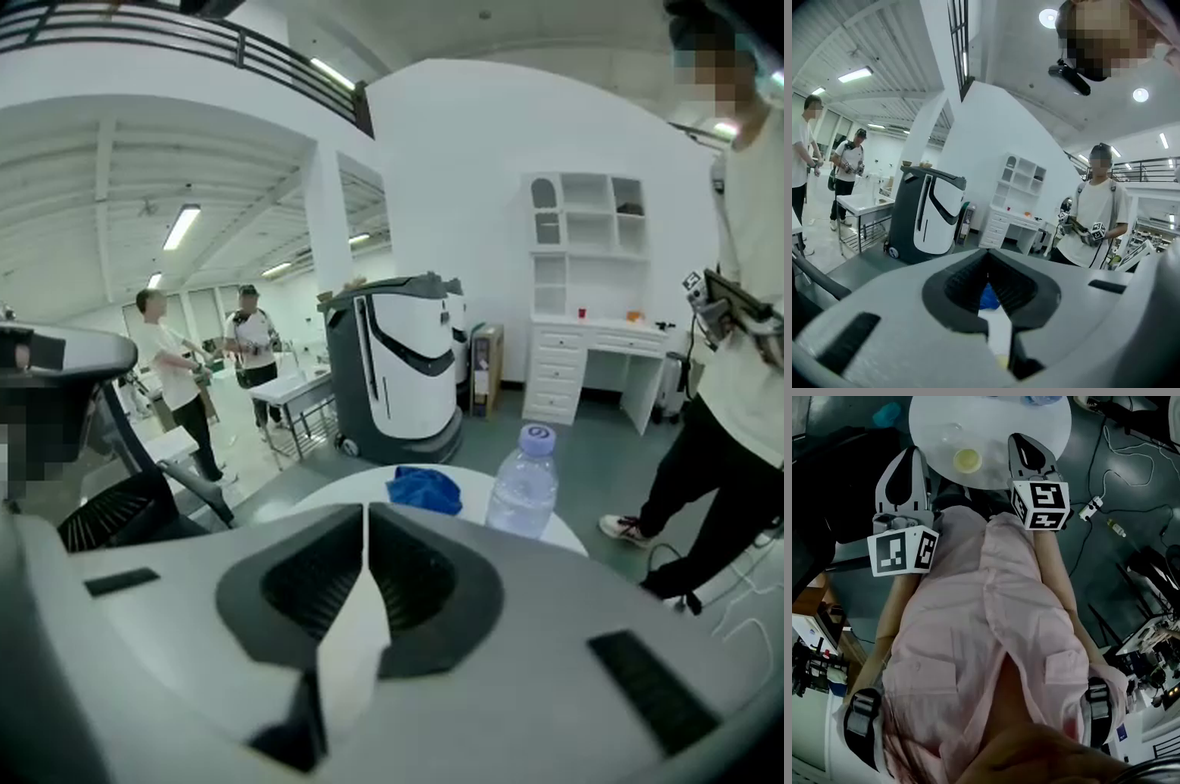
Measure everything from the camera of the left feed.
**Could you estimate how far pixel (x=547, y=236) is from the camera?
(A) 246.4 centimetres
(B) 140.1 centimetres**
B

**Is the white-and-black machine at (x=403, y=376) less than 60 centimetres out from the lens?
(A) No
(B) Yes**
A

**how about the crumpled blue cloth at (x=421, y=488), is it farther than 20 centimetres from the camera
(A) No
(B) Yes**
B

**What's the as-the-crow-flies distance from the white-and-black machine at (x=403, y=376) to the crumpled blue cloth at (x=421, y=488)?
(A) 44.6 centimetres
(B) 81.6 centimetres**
B

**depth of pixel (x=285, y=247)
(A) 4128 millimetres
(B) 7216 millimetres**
A

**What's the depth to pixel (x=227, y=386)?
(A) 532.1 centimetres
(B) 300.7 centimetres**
B

